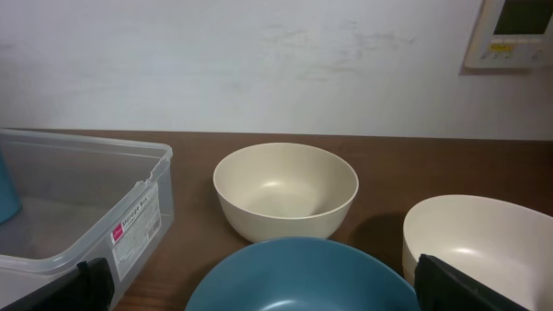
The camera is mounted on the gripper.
L/R of the blue bowl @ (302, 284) w.r.t. gripper = right
closer to gripper tips (the container @ (91, 182), the label @ (134, 231)) = label
tool-frame up/down offset to the blue bowl (meters; count down as positive) = 0.135
depth of the blue bowl (meters) = 0.264
